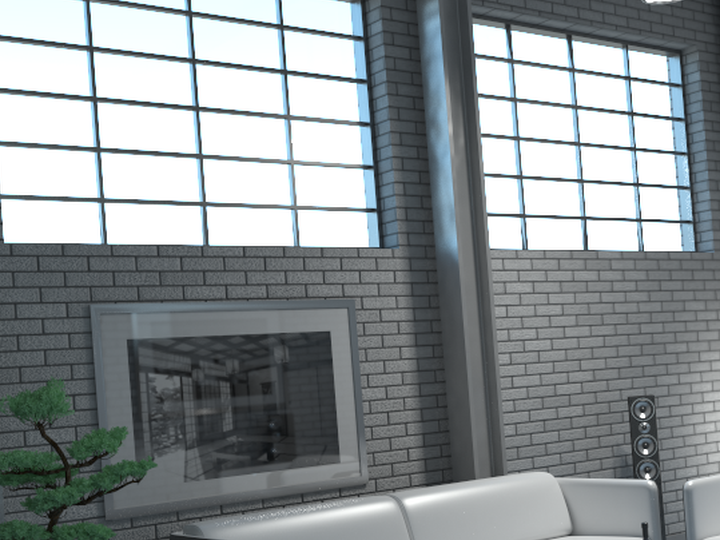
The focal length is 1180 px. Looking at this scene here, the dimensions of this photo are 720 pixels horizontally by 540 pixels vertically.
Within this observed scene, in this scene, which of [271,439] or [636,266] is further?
[636,266]

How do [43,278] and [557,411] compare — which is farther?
[557,411]

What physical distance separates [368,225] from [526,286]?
3.64ft

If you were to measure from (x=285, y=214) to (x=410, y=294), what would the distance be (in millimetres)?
840

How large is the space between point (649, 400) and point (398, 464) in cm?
166

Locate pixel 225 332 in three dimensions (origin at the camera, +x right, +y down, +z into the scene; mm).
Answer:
(-676, 317, 6052)

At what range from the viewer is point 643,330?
782cm

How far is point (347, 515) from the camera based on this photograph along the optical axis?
5.47 metres

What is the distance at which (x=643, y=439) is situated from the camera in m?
7.07

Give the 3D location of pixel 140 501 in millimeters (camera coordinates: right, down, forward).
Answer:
(-1040, 1106, 5688)

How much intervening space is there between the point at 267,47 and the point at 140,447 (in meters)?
2.33

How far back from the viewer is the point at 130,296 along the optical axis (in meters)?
5.81

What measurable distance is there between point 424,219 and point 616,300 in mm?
1628

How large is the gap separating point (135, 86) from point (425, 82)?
1.64m

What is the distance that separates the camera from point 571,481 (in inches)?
244

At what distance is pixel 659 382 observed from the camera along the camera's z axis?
786cm

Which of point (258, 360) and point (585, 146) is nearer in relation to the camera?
point (258, 360)

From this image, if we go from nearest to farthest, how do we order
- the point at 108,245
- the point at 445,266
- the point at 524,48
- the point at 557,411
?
the point at 108,245
the point at 445,266
the point at 557,411
the point at 524,48

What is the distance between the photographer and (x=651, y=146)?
8.37 metres

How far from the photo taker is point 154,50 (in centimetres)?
628

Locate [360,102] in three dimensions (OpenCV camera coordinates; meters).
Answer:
(0.01, -0.96, 6.97)

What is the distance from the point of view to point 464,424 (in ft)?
21.5

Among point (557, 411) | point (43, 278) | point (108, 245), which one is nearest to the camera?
point (43, 278)
